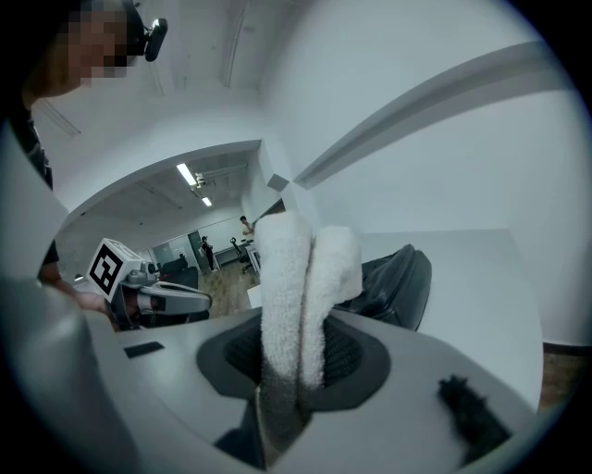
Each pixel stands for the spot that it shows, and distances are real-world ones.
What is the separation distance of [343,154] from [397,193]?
0.545m

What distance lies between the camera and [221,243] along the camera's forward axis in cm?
526.4

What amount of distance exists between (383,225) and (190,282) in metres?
1.835

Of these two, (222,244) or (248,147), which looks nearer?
(248,147)

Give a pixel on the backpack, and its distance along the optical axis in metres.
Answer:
[398,282], 0.213 metres

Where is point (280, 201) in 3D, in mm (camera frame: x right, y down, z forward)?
(-297, -620, 2359)

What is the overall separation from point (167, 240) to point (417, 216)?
22.989 feet

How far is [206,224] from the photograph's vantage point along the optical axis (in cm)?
505.4

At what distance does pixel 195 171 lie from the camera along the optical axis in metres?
3.290

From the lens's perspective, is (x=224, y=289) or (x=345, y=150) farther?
(x=224, y=289)

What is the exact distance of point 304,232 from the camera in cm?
9.0

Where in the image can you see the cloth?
[296, 297]

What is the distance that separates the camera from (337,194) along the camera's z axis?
49.66 inches

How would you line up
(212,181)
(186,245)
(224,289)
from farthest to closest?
(186,245) → (212,181) → (224,289)

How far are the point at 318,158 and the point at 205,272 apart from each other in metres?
6.099

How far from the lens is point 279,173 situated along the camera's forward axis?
1524 millimetres

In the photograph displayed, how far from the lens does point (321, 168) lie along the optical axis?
1317mm

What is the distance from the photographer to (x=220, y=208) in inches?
207.66

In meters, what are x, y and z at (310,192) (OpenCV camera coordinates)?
(0.149, -0.541, 1.622)
